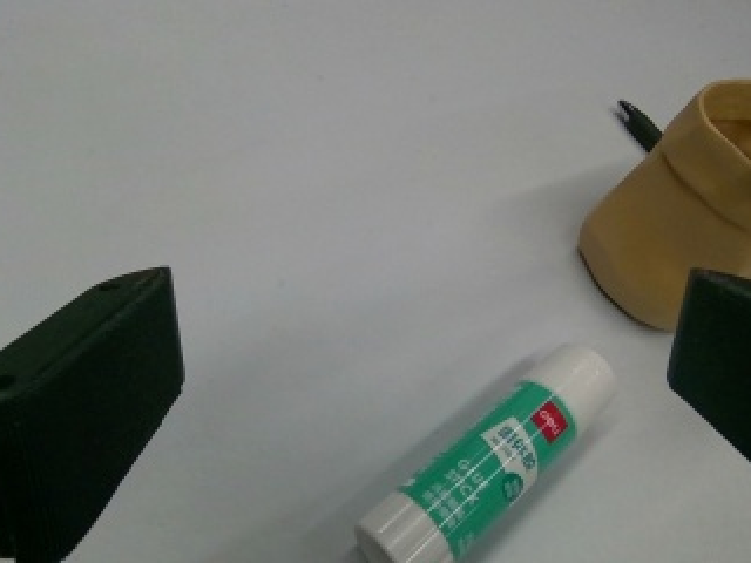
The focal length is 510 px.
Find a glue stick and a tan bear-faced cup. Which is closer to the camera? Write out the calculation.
Glue stick: pixel (423, 524), depth ≈ 13.2 cm
Tan bear-faced cup: pixel (712, 212), depth ≈ 17.5 cm
Depths: 13.2 < 17.5
Closer: glue stick
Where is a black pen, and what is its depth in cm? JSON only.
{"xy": [639, 123], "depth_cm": 29.8}
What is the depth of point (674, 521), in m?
0.169
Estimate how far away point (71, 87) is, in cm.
23.7
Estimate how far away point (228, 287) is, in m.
0.191
